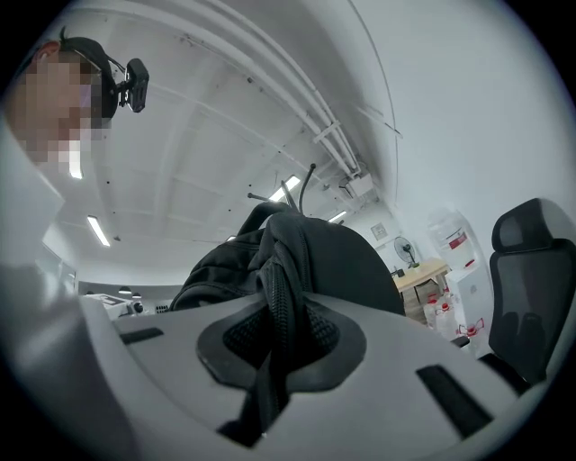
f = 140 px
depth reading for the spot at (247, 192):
9.8 feet.
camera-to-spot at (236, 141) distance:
6.4 feet.
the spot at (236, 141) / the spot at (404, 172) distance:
8.0 feet.
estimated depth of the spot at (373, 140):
4.9 feet.
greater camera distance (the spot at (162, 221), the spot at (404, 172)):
The spot at (162, 221).
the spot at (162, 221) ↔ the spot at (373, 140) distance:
15.6 feet.
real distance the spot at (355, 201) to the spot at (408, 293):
9.2 feet.
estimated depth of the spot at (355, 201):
12.2 feet.
